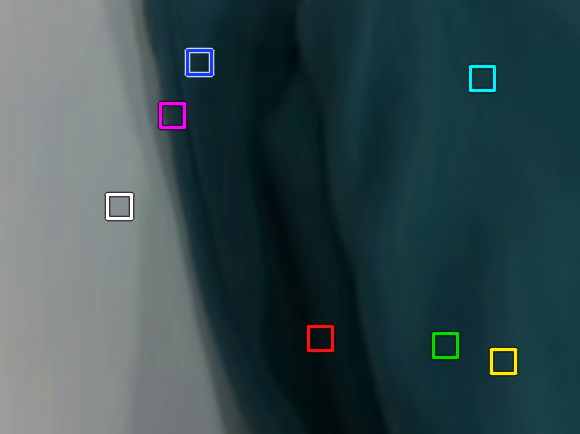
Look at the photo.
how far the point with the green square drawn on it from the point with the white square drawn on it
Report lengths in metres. 0.066
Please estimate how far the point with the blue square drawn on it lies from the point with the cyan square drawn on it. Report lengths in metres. 0.079
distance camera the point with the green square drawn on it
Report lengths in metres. 0.236
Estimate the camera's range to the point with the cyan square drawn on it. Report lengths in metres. 0.303
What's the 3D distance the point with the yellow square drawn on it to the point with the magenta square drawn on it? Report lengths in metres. 0.082
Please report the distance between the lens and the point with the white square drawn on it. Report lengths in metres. 0.232
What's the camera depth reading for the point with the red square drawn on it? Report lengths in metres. 0.238
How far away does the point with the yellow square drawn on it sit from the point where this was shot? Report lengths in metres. 0.242
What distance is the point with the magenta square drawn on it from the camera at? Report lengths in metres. 0.252
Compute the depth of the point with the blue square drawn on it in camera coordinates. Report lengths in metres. 0.259
